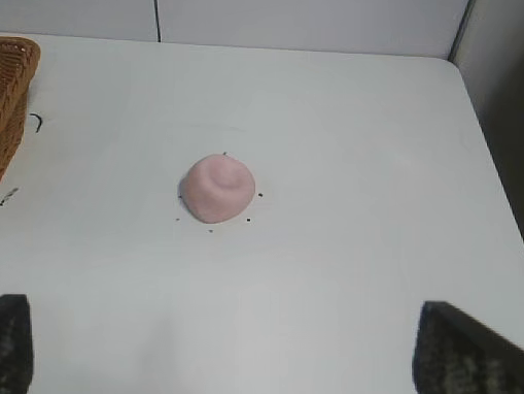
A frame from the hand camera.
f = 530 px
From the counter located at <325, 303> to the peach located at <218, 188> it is 13.3 cm.
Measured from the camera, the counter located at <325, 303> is 41.6 cm away.
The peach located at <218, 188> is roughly 6.6 cm across.
